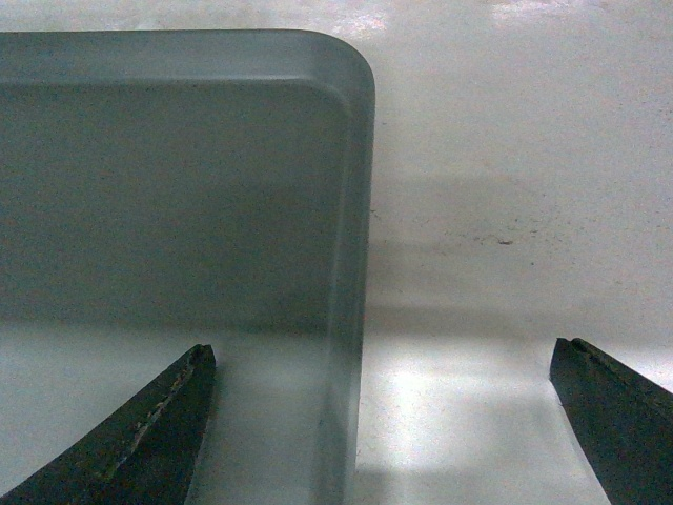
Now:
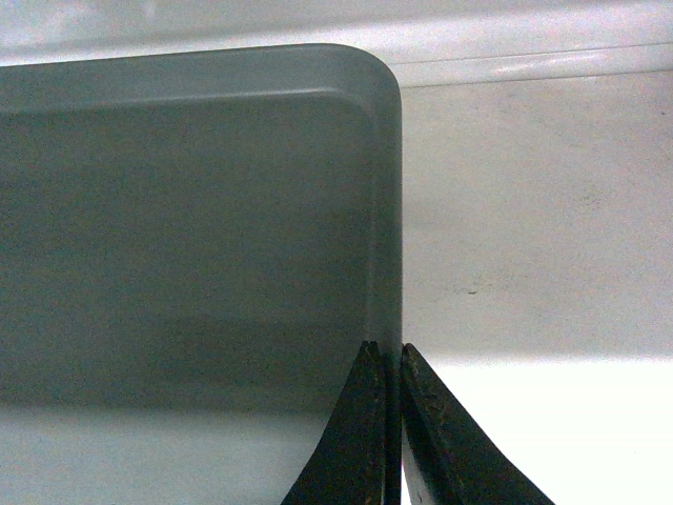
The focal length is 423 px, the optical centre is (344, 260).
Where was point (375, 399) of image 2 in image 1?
on the gripper
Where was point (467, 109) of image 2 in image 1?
out of view
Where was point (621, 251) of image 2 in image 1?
out of view
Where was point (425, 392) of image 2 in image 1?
on the gripper
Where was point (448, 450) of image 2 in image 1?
on the gripper
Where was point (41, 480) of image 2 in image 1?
out of view
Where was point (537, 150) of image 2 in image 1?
[624, 31]
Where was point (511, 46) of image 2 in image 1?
out of view
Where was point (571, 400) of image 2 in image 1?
out of view
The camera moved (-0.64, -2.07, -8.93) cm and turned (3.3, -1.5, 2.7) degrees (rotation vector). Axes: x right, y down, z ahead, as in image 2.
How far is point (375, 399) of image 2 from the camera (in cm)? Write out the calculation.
In image 1: it moves with the camera, so can't triangulate
Depth by eye ≈ 7.9 cm
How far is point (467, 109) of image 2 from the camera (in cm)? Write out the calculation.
In image 1: out of view, so can't triangulate
Depth by eye ≈ 29.0 cm
